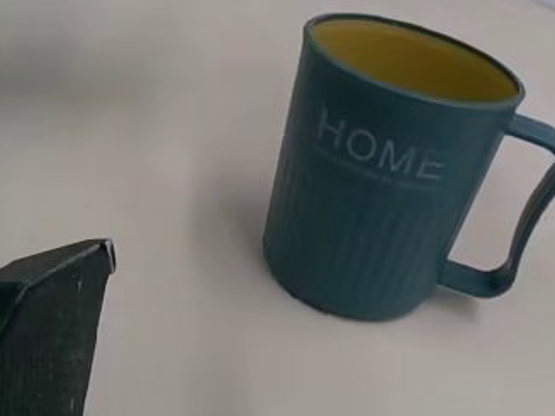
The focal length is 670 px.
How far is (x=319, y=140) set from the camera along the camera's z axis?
21.1cm

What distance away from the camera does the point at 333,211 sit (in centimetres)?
21.7

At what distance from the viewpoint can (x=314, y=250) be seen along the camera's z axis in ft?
0.75

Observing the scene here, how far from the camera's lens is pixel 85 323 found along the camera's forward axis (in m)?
0.09

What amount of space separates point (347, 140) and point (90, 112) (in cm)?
17.3

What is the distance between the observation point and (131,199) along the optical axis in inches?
11.00

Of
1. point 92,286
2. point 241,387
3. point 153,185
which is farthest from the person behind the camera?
point 153,185

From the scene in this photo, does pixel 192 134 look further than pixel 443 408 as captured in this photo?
Yes

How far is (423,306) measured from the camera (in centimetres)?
25.6

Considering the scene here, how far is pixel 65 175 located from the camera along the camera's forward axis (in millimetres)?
285

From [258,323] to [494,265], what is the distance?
0.11 m

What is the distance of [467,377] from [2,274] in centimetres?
18.8

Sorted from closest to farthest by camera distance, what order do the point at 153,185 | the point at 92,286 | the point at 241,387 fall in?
the point at 92,286, the point at 241,387, the point at 153,185

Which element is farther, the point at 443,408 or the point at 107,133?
the point at 107,133

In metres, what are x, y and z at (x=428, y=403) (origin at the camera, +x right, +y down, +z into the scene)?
(0.050, 0.065, 0.219)

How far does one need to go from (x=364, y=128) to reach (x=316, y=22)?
0.05 m

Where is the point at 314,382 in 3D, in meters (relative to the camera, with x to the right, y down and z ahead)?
(0.012, 0.057, 0.217)

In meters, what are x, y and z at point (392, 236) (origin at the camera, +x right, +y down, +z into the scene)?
(0.038, 0.009, 0.216)

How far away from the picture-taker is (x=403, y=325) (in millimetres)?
246

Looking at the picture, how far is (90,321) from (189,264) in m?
0.16

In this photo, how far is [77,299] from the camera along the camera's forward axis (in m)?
0.09

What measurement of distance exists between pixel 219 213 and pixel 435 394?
11.5cm

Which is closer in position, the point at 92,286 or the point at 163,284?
the point at 92,286
